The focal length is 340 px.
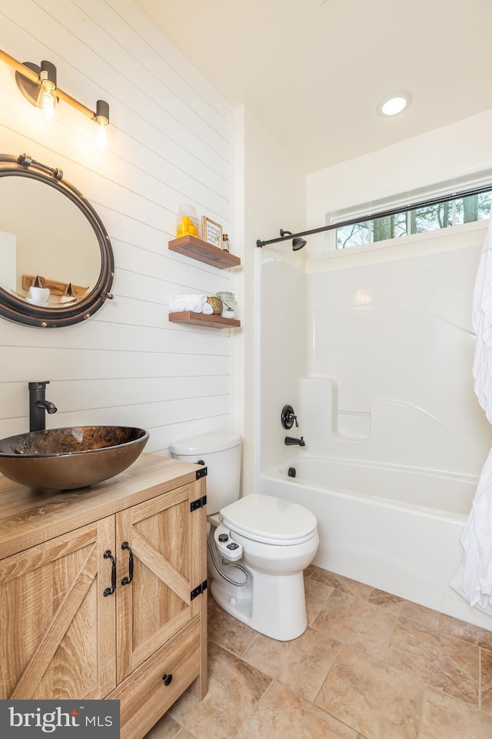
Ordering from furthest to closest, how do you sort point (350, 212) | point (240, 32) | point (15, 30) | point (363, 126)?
1. point (350, 212)
2. point (363, 126)
3. point (240, 32)
4. point (15, 30)

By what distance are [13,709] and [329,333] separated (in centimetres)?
263

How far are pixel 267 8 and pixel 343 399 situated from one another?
7.76ft

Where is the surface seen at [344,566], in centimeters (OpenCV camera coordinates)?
(56, 112, 190)

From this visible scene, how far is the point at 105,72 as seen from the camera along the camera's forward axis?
141 centimetres

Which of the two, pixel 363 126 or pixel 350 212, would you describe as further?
pixel 350 212

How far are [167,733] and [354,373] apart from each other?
2281mm

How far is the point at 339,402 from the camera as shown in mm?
2768

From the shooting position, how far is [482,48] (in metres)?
1.77

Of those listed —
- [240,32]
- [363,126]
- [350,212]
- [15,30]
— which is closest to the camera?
[15,30]

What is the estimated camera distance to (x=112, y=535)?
0.89m

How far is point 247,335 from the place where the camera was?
2.15 meters

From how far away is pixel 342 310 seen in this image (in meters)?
2.76

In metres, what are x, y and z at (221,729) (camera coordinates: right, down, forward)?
(-0.08, 1.19, 1.11)

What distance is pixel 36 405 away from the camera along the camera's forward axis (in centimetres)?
111

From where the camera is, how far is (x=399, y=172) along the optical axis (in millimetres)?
2539

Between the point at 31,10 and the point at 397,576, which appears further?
the point at 397,576

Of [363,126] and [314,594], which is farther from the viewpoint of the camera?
[363,126]

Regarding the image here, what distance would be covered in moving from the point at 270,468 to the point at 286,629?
95 cm

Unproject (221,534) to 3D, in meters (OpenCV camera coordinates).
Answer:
(-0.11, 0.76, 1.54)

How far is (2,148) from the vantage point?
3.57ft

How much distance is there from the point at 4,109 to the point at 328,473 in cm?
267

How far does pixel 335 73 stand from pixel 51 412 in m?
2.33
